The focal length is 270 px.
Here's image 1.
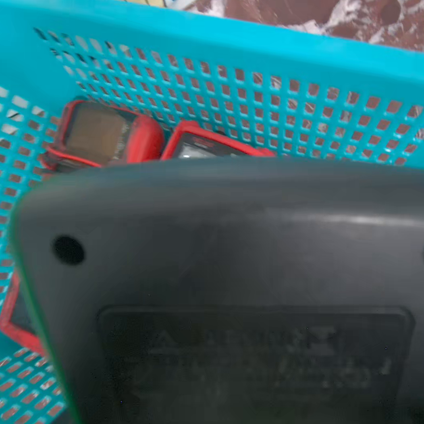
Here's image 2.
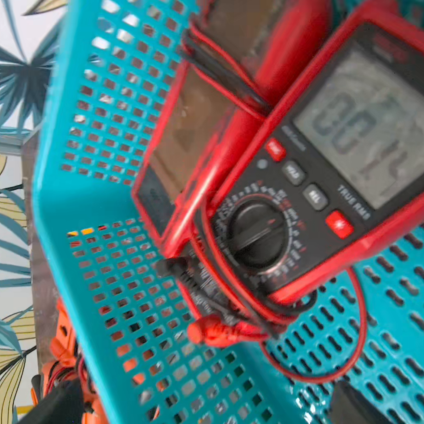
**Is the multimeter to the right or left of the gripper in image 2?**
right

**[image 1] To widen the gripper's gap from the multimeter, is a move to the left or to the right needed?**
right

